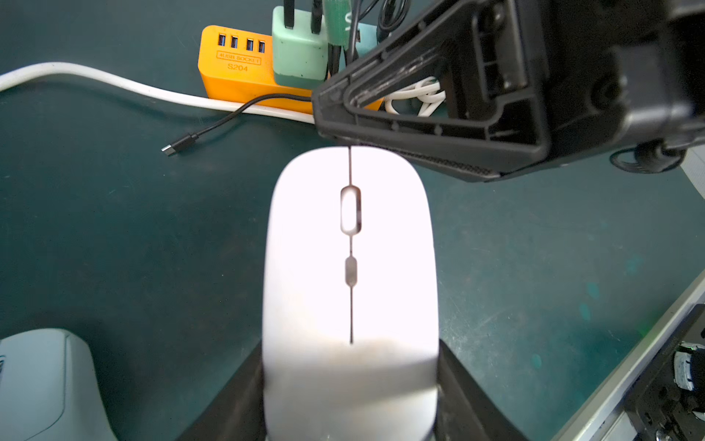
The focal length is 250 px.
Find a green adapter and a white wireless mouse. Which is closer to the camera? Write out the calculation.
Green adapter: pixel (299, 66), depth: about 18.8 cm
White wireless mouse: pixel (351, 308), depth: about 7.6 cm
Compare the depths: 7.6 < 18.8
Closer to the camera: white wireless mouse
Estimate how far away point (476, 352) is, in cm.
22.0
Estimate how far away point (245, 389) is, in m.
0.072
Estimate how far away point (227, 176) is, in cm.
20.3
